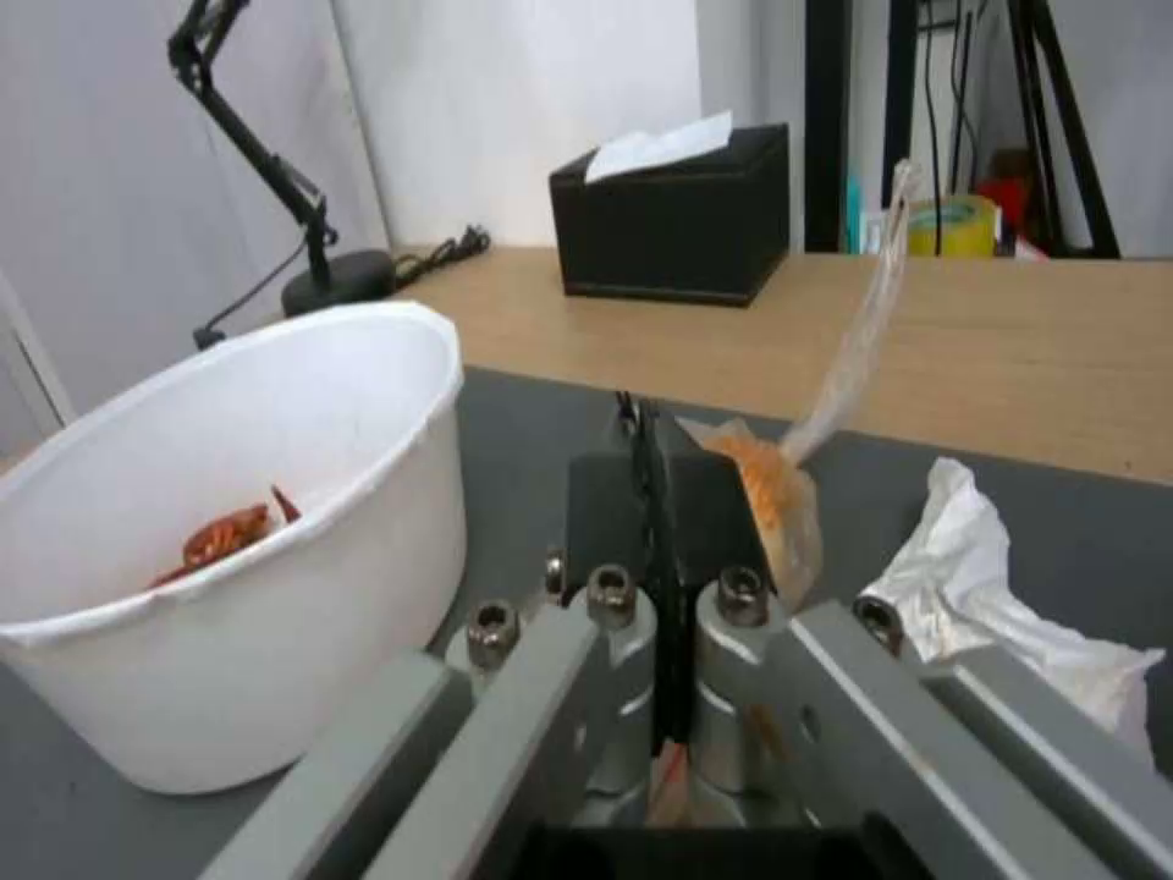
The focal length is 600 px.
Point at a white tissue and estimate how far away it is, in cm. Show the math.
Position in the image: (637, 150)
Edge pixels: (590, 163), (731, 128)
Size in the image = √((731 - 590)² + (163 - 128)²) = 145 px
Real size ≈ 12.9 cm
Distance = focal length × real size / size in the image = 600 × 12.9 / 145 = 53.4 cm
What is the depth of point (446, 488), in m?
0.290
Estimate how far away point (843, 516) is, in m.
0.311
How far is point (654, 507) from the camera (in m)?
0.115
